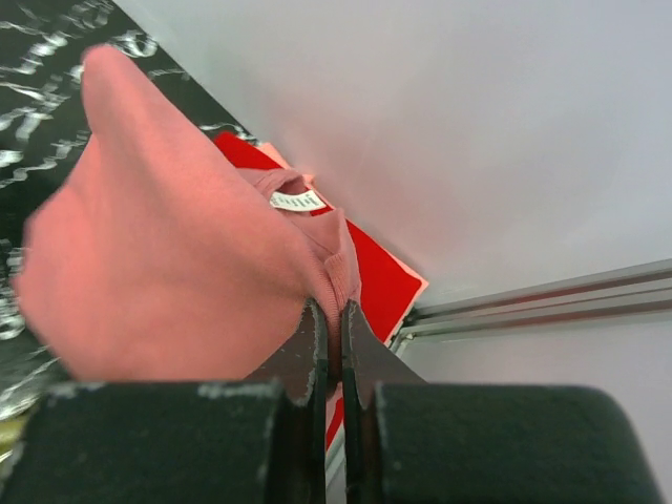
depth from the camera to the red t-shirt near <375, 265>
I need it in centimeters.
40.5
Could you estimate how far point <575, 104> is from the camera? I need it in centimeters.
23.9
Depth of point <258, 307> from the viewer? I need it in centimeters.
16.7
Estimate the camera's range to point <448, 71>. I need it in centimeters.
26.8
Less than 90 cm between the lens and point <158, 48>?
yes
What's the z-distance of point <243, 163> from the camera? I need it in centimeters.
37.7
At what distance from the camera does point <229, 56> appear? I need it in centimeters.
37.4
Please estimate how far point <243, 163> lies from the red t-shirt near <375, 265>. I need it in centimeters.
15.8
